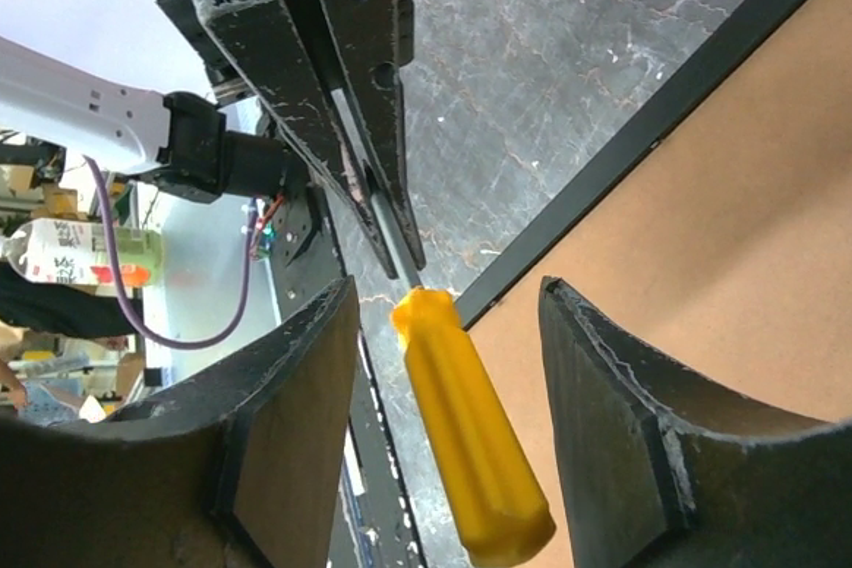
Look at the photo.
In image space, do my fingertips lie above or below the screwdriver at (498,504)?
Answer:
Above
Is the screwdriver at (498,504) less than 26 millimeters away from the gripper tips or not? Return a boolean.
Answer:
False
